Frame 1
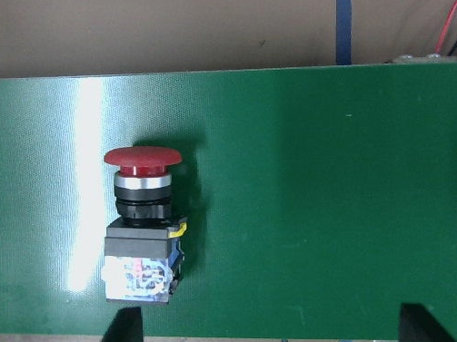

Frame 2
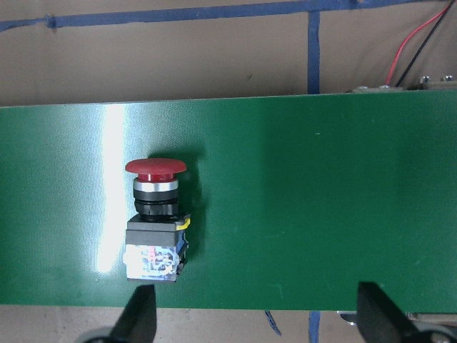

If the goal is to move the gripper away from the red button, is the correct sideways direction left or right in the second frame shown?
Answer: Right.
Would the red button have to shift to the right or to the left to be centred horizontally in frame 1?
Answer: Right.
